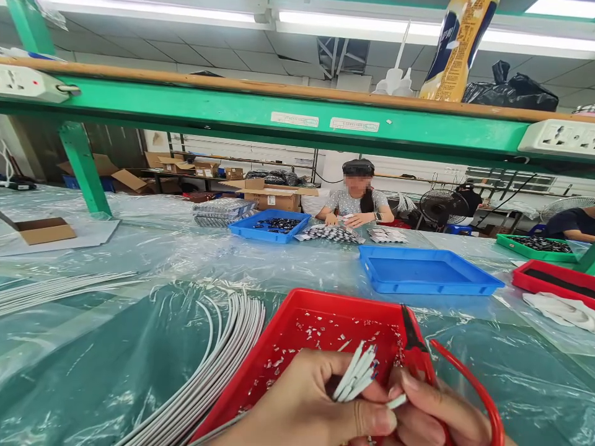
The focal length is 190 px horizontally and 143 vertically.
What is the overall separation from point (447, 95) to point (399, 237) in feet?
2.53

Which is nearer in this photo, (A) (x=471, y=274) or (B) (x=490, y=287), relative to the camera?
(B) (x=490, y=287)

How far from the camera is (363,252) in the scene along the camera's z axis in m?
0.64

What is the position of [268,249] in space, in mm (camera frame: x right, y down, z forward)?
(-98, 127, 733)

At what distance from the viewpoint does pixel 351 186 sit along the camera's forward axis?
1.11 meters

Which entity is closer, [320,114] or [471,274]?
[320,114]

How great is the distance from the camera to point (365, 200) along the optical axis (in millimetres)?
1162

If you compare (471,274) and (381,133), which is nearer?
(381,133)

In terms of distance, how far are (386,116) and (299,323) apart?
50.3 cm

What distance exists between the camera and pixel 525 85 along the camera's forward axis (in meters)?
0.25

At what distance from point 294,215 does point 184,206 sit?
602mm

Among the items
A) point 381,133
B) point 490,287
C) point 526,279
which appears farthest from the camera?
point 526,279

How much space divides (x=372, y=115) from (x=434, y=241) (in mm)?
875

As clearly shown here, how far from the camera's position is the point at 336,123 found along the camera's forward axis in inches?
11.45

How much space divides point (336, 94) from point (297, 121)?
0.245ft

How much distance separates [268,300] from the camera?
17.91 inches

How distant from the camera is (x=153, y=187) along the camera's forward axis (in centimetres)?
363.0

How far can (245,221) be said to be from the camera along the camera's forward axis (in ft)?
3.13

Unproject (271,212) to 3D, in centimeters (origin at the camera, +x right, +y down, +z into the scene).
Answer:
(-12.7, -7.4, 109.5)

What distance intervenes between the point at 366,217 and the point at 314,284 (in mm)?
438

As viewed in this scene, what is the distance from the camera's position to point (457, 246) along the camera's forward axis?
81.8cm

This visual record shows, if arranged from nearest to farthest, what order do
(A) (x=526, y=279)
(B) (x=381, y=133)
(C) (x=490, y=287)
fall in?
1. (B) (x=381, y=133)
2. (C) (x=490, y=287)
3. (A) (x=526, y=279)

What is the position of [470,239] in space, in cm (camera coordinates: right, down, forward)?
(99.1, 12.8, 94.1)
